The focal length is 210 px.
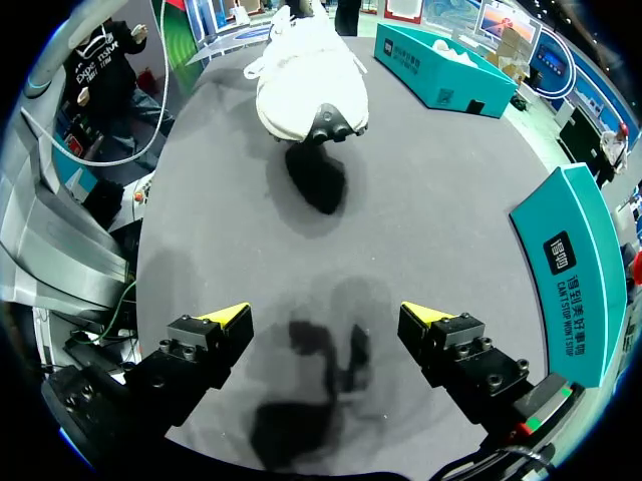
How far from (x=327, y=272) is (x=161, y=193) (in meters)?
0.329

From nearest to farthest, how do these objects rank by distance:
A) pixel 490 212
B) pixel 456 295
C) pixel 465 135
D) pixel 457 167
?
1. pixel 456 295
2. pixel 490 212
3. pixel 457 167
4. pixel 465 135

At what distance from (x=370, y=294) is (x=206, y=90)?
0.688m

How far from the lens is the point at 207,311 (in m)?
0.220

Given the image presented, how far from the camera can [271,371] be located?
0.192m

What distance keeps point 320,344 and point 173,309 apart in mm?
201

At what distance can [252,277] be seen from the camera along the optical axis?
0.240 m

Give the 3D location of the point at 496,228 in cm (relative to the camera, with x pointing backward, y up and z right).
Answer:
(-26.2, 0.2, 27.6)

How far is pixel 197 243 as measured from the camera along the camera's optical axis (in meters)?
0.259

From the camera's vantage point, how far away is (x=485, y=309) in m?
0.212

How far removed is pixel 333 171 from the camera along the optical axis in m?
0.306

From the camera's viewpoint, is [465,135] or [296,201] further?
[465,135]

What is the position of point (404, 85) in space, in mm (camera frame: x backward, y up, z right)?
(-443, 387, 213)

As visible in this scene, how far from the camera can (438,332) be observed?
0.067 metres

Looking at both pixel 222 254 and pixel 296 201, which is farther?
pixel 296 201

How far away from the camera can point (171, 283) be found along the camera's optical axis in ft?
0.765

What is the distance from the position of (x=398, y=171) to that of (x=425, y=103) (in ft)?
0.857

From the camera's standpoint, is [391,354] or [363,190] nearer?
[391,354]

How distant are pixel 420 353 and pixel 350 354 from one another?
147mm

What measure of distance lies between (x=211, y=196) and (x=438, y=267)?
33.9cm

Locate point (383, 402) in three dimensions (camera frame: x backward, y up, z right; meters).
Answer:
(-0.173, -0.193, 0.066)

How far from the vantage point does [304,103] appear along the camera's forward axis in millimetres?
132

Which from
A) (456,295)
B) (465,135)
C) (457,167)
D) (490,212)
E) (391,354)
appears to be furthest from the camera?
(465,135)
